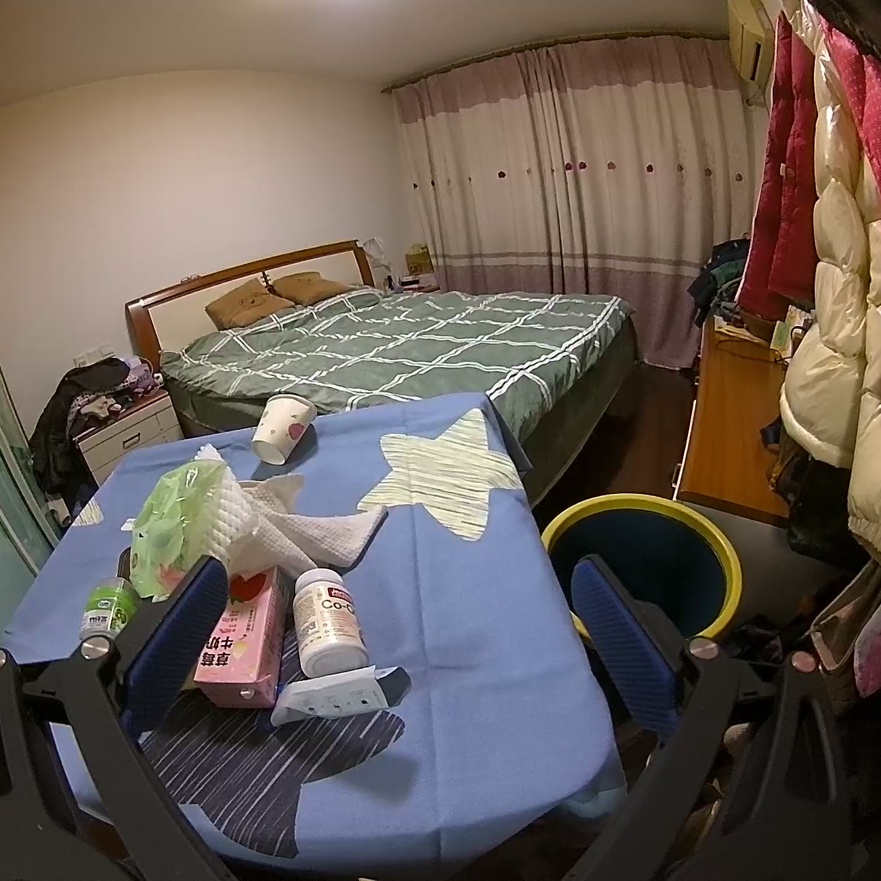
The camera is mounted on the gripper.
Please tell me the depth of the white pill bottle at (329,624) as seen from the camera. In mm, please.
about 264 mm
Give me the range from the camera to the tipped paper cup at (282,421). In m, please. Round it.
about 0.56 m
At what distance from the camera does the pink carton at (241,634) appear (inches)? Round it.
about 11 in
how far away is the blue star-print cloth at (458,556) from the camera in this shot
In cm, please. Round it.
about 37 cm
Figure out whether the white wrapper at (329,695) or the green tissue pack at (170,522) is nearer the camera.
the white wrapper
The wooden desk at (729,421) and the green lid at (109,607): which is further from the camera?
the wooden desk
